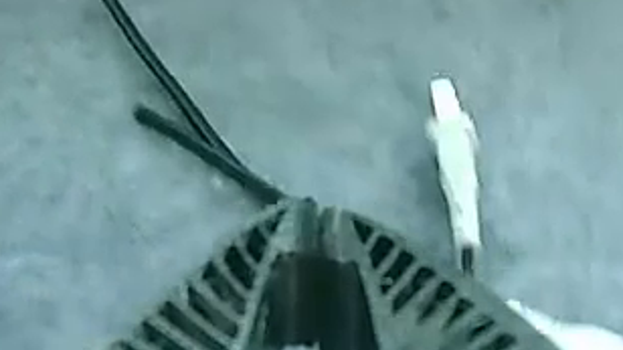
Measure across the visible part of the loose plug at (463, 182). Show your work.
Real size: about 5.7 cm
Edge pixels: (438, 77), (479, 248)
Apparent size = sqrt((479 - 438)^2 + (248 - 77)^2) = 176 px
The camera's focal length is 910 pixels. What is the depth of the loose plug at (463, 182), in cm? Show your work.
Distance from the camera = focal length * real size / apparent size = 910 * 5.7 / 176 = 29.5 cm
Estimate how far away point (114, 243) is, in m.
0.26
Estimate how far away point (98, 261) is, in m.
0.25
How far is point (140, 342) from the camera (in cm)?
9.3
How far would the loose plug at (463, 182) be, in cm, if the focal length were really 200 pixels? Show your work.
Distance from the camera = focal length * real size / apparent size = 200 * 5.7 / 176 = 6.5 cm
